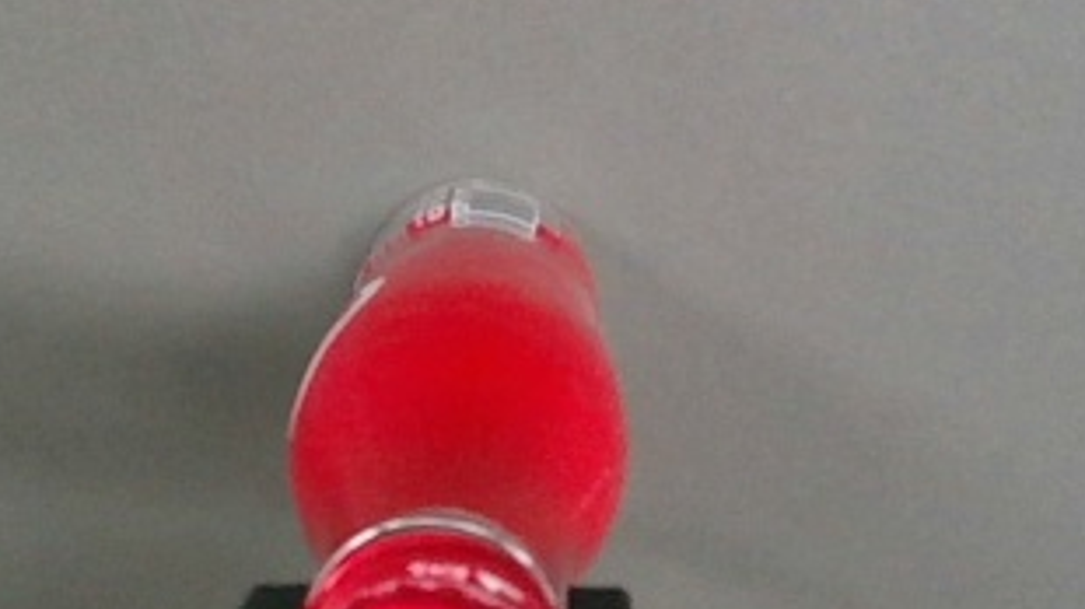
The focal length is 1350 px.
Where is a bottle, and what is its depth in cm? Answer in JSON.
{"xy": [456, 428], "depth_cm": 16.9}
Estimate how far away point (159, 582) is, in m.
0.313
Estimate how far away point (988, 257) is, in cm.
30.5
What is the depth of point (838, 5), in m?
0.295
